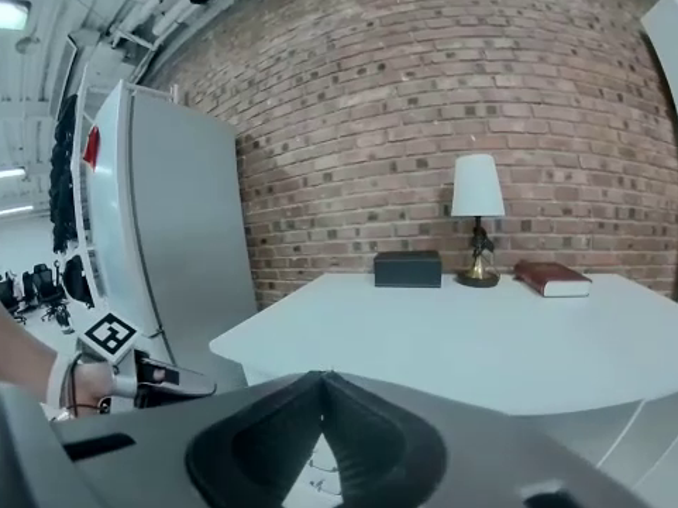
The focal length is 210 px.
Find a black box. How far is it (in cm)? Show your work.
Position in the image: (410, 270)
Edges: (374, 269), (441, 269)
Apparent size = 441 - 374 = 67 px
Physical size ≈ 19.7 cm
Depth = focal length * physical size / apparent size = 210 * 19.7 / 67 = 61.7 cm
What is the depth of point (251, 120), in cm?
88.7
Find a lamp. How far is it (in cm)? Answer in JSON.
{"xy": [477, 184], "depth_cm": 47.4}
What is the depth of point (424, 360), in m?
0.296
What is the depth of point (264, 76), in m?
0.800
